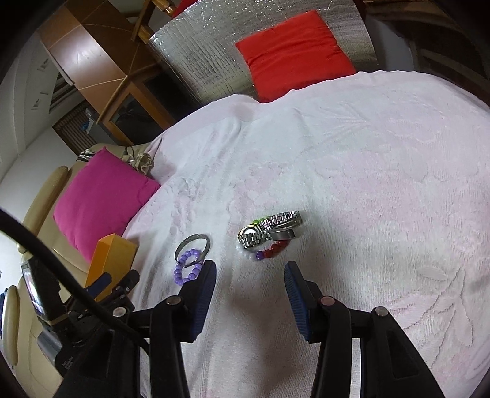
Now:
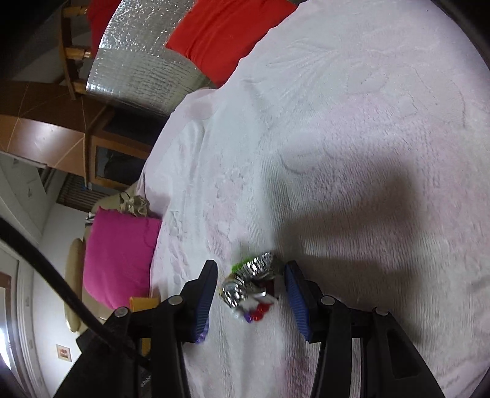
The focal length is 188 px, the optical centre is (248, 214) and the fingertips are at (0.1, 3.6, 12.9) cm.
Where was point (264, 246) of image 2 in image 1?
[288, 209]
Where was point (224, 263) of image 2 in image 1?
[243, 220]
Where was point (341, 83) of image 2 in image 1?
[364, 142]
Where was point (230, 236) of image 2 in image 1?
[257, 202]
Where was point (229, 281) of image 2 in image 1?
[248, 227]
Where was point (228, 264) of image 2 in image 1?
[248, 220]
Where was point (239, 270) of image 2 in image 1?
[260, 223]
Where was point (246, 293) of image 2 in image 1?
[262, 239]
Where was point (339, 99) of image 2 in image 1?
[359, 149]
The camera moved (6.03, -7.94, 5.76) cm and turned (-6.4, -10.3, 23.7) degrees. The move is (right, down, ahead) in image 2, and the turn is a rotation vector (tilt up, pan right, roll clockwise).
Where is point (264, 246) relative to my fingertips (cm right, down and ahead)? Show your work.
In image 1: (288, 209)
Lens distortion: small
Corrected for the turn = (288, 209) rotated by (6.4, 10.3, -23.7) degrees = (315, 163)
Parallax in y = 163 − 246 = -83 px
Pixels from centre = 163 − 214 = -51 px
Depth = (focal length × move down − pixels from centre × move ahead) ÷ parallax = (188 × (-7.94) − (-51) × 5.76) ÷ (-83) = (-1492.72 − (-293.76)) ÷ (-83) = -1198.96 ÷ (-83) = 14.4 cm
Right of the camera = (x − centre x) × depth ÷ focal length = (264 − 248) × 14.4 ÷ 188 = 1.2 cm
Down from the camera = (y − centre y) × depth ÷ focal length = (246 − 214) × 14.4 ÷ 188 = 2.5 cm
Offset = (right, down, depth) − fingertips = (1.2, 2.5, 14.4) − (0.1, 3.6, 12.9) = (1.1, -1.1, 1.5) cm
Between the fingers? no
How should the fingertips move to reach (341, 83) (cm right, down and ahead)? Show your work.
In image 1: (364, 142)
Lens distortion: too large to triangulate
Depth by eye ≈ 11.1 cm
Right of the camera ≈ 7.6 cm
Down from the camera ≈ -10.7 cm
Offset = (right, down, depth) − fingertips = (7.6, -10.7, 11.1) − (0.1, 3.6, 12.9) = (7.5, -14.3, -1.8) cm
Between the fingers? no
